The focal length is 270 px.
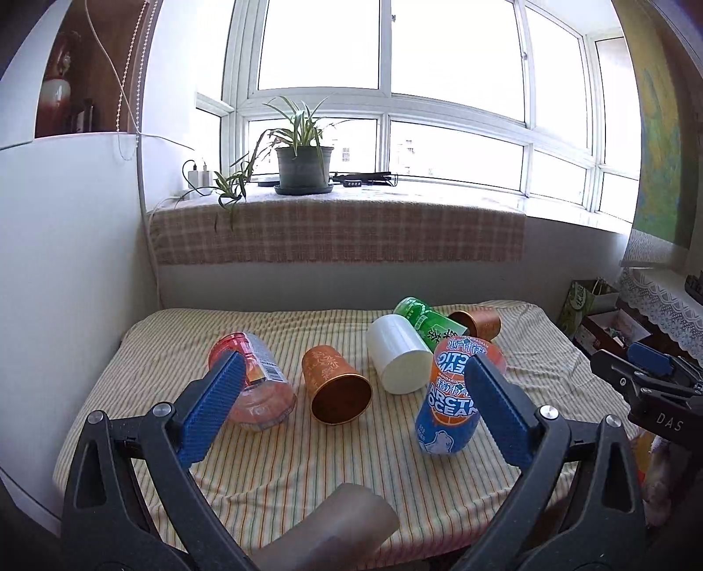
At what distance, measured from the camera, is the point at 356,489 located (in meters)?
0.187

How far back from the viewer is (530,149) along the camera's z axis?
1.184 m

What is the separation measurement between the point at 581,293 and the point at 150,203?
123.6cm

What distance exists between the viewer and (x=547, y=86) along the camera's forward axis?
101.3 cm

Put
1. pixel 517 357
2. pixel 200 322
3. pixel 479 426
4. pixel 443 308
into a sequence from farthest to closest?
1. pixel 443 308
2. pixel 200 322
3. pixel 517 357
4. pixel 479 426

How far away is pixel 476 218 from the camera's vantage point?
0.561 meters

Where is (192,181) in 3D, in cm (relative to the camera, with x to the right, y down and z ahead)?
(-45.3, -27.6, 63.4)

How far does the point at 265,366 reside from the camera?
10.26 inches

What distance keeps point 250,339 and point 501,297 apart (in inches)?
24.74

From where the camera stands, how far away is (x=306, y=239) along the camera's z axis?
547mm

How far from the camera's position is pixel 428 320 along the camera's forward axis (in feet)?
1.241

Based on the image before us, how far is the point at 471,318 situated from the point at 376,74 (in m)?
1.213

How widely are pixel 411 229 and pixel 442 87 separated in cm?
106.1

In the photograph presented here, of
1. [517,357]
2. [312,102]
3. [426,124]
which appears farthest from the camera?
[426,124]

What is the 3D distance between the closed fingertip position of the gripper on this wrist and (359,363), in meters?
0.257

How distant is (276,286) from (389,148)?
37.36 inches

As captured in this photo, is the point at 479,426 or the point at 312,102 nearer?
the point at 479,426

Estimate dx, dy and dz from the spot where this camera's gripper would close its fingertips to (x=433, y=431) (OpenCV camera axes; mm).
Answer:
(75, 107, 84)

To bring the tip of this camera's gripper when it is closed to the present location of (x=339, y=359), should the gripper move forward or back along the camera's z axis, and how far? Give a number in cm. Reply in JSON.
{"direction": "forward", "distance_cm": 16.4}

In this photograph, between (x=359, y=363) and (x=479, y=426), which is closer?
(x=479, y=426)

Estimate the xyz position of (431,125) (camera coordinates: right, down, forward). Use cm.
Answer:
(38.7, -75.9, 114.4)

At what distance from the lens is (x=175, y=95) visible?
1.616ft

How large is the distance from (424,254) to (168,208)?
0.601 m

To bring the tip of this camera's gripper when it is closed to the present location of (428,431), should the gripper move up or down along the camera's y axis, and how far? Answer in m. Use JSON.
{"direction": "down", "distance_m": 0.108}

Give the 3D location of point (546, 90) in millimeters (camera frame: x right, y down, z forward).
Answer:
(1193, -1163, 1028)

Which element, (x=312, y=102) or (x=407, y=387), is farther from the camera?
(x=312, y=102)

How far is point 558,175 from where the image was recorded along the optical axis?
1286mm
